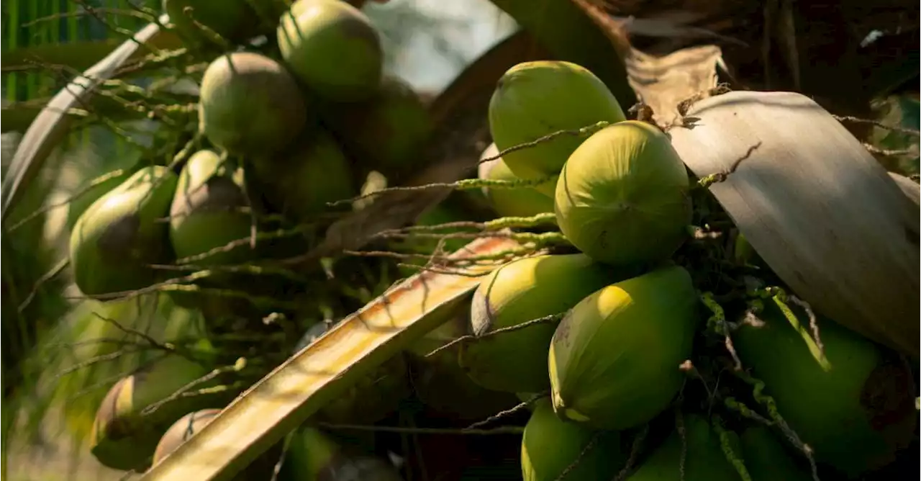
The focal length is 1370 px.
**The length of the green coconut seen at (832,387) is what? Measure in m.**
The longest side of the green coconut seen at (832,387) is approximately 0.23 metres.

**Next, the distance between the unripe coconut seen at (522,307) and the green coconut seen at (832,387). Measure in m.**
Between the unripe coconut seen at (522,307) and the green coconut seen at (832,387), the distance is 0.38 metres.

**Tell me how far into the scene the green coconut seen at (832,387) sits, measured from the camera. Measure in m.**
As far as I can tell, the green coconut seen at (832,387) is 1.54 metres from the camera.

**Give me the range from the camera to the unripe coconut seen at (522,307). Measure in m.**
Along the camera's viewing axis, the unripe coconut seen at (522,307) is 1.68 metres out.

